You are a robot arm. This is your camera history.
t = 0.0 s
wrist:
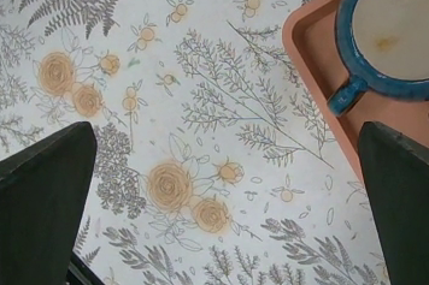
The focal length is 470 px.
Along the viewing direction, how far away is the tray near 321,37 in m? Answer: 0.335 meters
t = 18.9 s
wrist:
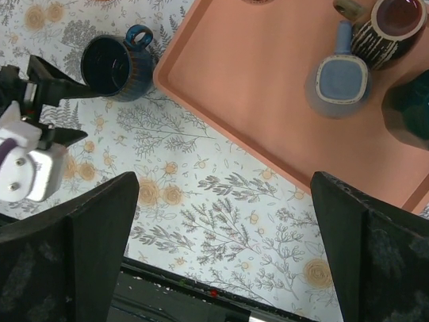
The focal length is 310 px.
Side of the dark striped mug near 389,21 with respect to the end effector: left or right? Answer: Right
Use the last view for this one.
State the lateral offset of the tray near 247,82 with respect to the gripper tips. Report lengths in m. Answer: Right: 0.029 meters
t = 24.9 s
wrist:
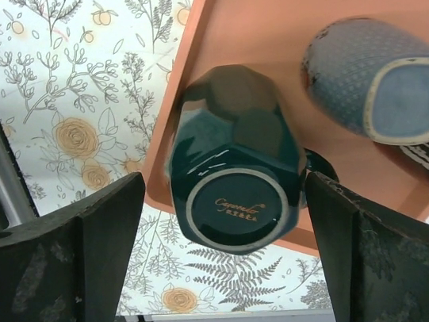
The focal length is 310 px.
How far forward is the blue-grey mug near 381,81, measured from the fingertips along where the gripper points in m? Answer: 0.029 meters
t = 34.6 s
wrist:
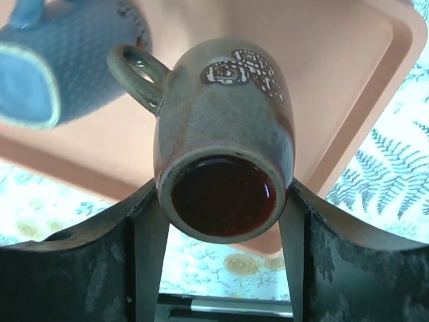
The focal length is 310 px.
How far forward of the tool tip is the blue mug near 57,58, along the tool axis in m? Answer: 0.039 meters
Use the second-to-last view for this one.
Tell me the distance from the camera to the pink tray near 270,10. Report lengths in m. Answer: 0.210 meters
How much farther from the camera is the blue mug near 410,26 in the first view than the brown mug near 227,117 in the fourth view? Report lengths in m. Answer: 0.151 meters
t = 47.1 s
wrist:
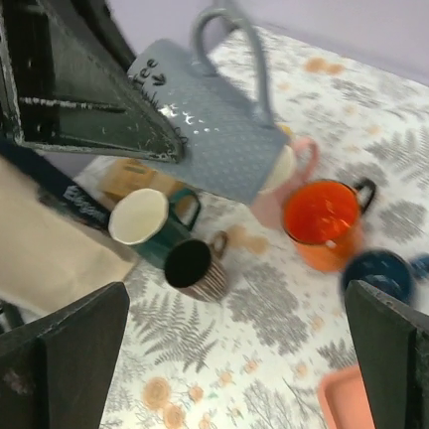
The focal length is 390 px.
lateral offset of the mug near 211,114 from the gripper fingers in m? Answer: Left: 0.012 meters
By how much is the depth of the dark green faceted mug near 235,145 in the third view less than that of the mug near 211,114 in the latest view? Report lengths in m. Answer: 0.063 meters
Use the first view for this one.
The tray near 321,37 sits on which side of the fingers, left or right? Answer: Right
